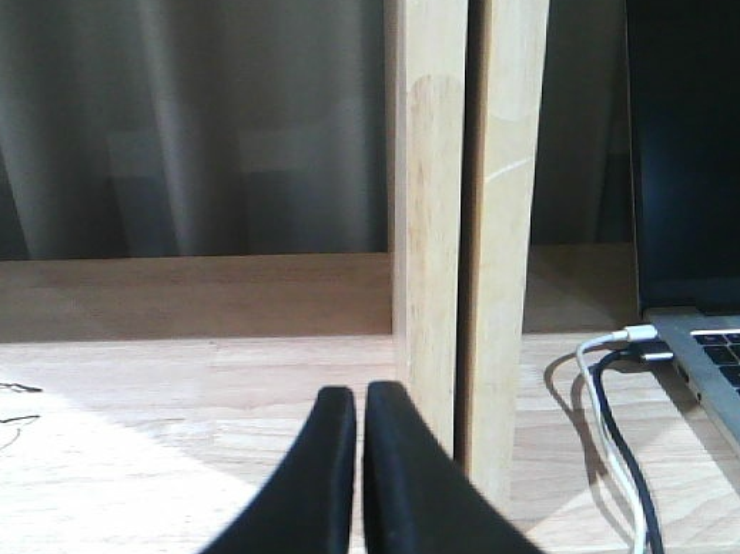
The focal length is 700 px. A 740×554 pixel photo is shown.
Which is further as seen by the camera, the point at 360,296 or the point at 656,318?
the point at 360,296

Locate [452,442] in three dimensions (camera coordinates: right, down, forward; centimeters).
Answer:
(3.3, 6.6, 28.5)

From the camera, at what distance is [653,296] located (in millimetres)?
451

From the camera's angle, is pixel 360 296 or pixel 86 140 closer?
pixel 360 296

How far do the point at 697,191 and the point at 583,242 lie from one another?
0.588ft

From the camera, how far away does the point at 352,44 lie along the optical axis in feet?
1.853

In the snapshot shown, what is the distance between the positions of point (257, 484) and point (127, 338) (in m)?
0.170

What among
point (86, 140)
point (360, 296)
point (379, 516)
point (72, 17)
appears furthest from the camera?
point (86, 140)

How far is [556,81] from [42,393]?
1.423ft

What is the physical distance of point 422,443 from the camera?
0.095 meters

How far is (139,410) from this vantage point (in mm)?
387

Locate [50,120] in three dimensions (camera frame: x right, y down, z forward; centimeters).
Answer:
(-26.6, -13.1, 58.4)

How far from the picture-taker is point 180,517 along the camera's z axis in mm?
320

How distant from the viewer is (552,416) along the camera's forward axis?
381 millimetres

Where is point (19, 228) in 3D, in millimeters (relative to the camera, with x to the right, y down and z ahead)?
(-318, -44, 639)

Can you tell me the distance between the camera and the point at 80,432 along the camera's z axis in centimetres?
37.3

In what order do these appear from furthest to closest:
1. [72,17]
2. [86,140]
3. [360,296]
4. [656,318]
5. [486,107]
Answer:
[86,140] > [72,17] > [360,296] > [656,318] > [486,107]

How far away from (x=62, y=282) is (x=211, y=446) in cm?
24.4

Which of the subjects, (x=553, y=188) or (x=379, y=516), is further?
(x=553, y=188)

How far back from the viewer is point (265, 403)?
390 mm

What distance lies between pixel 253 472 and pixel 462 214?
0.178 metres

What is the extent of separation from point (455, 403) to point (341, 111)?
367mm

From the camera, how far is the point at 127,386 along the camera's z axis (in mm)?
408
